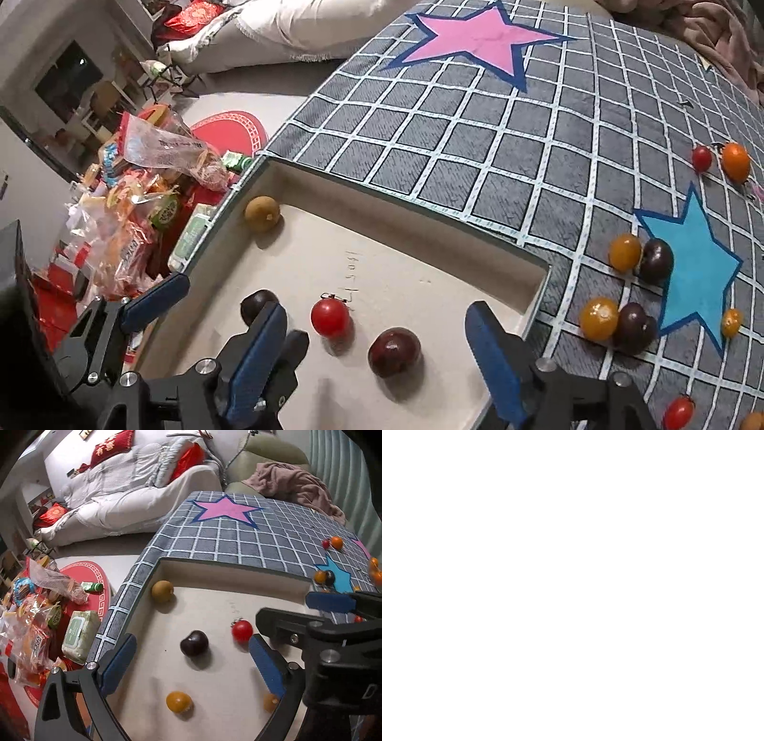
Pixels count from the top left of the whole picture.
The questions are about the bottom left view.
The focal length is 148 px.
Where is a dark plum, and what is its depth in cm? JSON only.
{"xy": [194, 643], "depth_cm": 12.7}
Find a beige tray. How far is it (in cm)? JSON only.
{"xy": [238, 578], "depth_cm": 17.8}
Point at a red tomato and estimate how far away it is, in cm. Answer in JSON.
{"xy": [242, 631], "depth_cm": 13.5}
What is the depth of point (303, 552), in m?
0.228
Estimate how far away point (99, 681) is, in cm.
6.1
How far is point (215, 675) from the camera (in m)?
0.127
